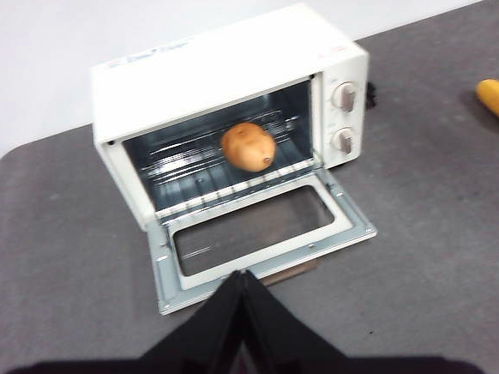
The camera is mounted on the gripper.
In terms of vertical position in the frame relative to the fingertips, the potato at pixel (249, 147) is further up.
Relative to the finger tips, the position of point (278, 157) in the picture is higher.
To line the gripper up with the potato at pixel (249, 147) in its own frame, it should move 0.009 metres to the right and 0.042 metres down.
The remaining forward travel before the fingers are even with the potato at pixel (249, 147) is 0.425 metres.
